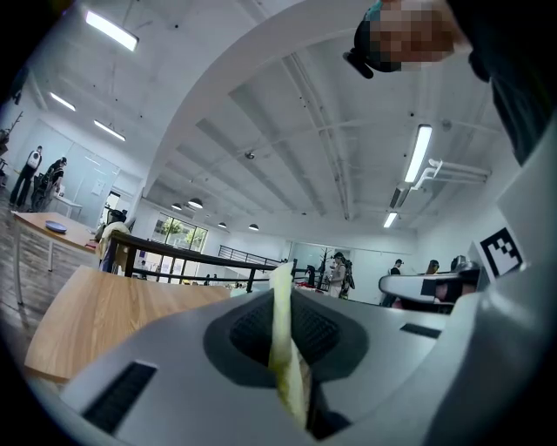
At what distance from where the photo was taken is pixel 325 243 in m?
5.582

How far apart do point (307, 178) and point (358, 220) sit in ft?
10.038

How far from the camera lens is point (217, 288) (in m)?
1.089

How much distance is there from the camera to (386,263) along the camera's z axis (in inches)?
158.29

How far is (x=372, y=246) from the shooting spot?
4500 mm

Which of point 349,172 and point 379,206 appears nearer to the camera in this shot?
point 349,172

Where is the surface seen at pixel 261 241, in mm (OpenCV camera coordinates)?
(-892, 949, 7196)

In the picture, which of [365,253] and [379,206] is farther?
[365,253]

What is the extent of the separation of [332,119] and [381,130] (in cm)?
89.4

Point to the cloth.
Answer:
(283,349)

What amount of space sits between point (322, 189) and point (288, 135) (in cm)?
222.2

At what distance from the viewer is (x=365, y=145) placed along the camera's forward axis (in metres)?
2.058

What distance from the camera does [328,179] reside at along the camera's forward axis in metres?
3.589

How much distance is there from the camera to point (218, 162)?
393.8 cm

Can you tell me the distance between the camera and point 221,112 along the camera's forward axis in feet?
7.286

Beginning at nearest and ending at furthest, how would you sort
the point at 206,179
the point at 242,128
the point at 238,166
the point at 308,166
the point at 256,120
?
the point at 256,120, the point at 242,128, the point at 308,166, the point at 238,166, the point at 206,179

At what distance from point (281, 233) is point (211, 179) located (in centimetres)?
418.6

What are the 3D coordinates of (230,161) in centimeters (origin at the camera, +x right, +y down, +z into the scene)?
(-152.7, -203.7, 386.1)
